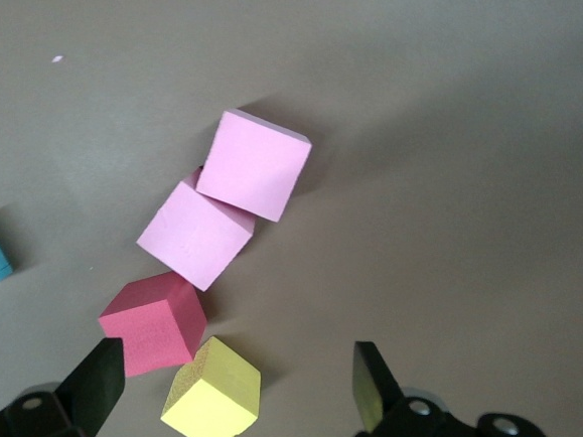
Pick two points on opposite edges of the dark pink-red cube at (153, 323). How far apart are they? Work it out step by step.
Real size ≈ 7.9 cm
Edges: (139, 281), (168, 365)
Size in pixels = √((168 − 139)² + (365 − 281)²) = 89 px
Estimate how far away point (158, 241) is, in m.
0.28
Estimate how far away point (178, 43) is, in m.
0.30
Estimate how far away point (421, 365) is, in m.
0.38
